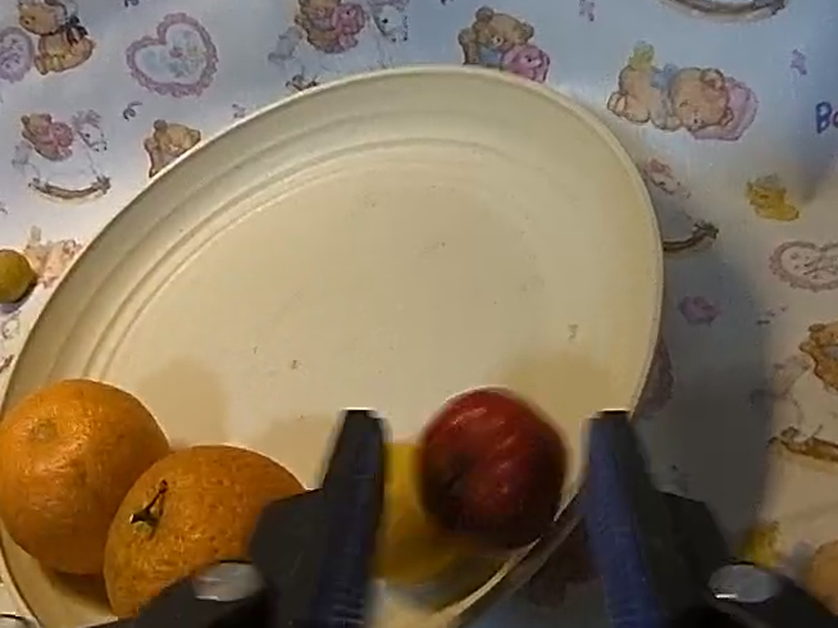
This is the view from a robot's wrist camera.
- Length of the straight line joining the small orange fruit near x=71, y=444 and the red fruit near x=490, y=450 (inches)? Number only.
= 4.3
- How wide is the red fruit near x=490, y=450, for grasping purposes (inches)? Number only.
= 0.9
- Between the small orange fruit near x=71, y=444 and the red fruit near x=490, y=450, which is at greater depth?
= small orange fruit
